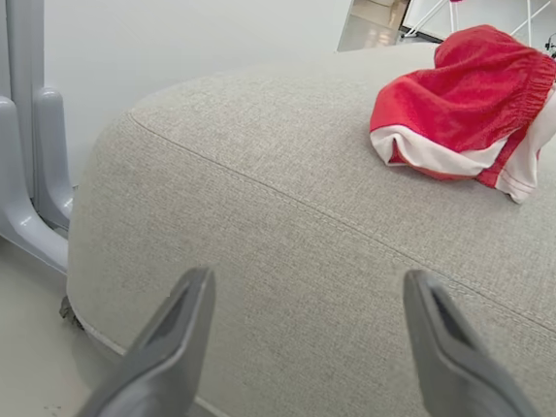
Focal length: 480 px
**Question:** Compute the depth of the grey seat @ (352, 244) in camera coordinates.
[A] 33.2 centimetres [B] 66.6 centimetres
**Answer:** A

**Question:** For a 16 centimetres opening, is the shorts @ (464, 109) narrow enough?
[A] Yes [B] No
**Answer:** A

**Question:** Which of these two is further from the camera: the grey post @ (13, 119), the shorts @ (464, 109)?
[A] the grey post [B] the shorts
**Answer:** A

